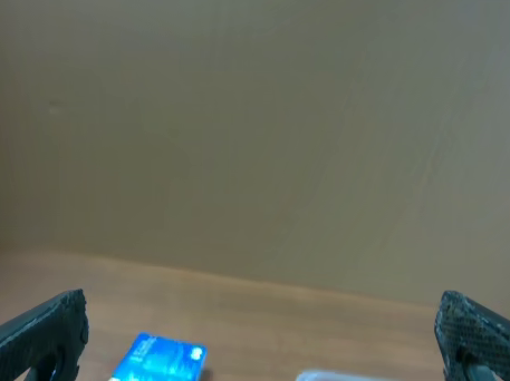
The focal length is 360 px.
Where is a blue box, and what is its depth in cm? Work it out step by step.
Location: (163, 359)
Edges: (124, 357), (204, 357)
Apparent size = 204 - 124 = 80 px
Actual size ≈ 8.7 cm
Depth = focal length · actual size / apparent size = 360 · 8.7 / 80 = 39.1 cm
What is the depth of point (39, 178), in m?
0.640
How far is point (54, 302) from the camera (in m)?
0.083
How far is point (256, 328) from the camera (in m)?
0.530
